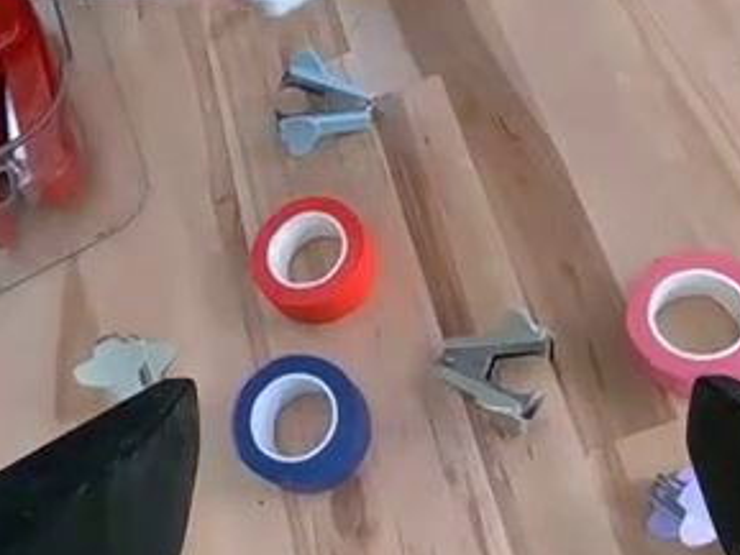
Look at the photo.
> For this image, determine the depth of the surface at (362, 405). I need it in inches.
About 15.6 inches from the camera.
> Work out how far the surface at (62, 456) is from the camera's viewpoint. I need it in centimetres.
8.1 centimetres, roughly.
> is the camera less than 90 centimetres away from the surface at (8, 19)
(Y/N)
Y
